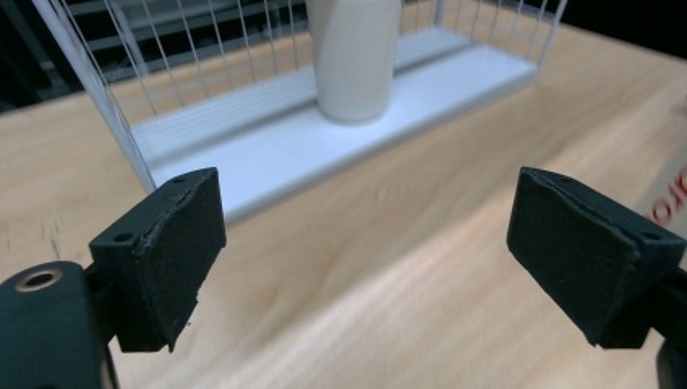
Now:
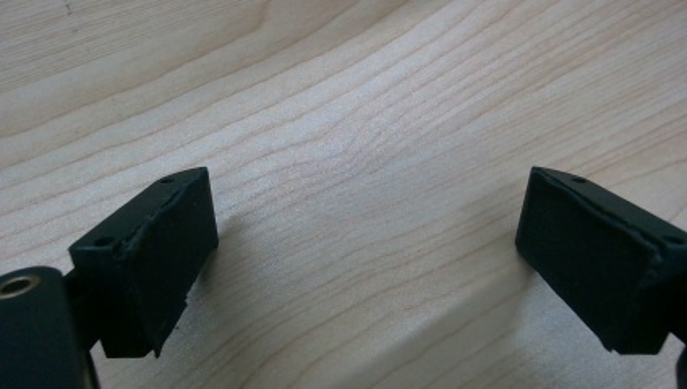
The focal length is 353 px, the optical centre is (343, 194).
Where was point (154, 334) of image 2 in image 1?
on the gripper
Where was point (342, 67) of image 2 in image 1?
[243, 376]
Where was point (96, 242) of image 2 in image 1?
on the gripper
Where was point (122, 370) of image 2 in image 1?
out of view
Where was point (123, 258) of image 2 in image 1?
on the gripper
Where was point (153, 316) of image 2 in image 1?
on the gripper
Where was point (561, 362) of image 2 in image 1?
out of view
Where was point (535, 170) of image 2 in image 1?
on the gripper
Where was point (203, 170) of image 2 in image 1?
on the gripper
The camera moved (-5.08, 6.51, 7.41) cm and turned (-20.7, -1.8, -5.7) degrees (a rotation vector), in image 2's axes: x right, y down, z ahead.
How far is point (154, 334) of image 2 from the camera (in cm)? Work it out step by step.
In image 1: it moves with the camera, so can't triangulate
Estimated depth ≈ 6.7 cm
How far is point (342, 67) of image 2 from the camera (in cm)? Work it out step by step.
In image 1: (243, 376)
Lens distortion: small
Without the rotation = (243, 376) rotated by (20.7, 1.8, 5.7) degrees = (255, 225)
Shift in y = 225 - 67 = 158 px
Pixels from centre = 225 - 194 = 31 px
Depth = (focal length × move down - pixels from centre × move ahead) / shift = (353 × 6.51 - 31 × 7.41) / 158 = (2298.03 - 229.71) / 158 = 2068.32 / 158 = 13.1 cm
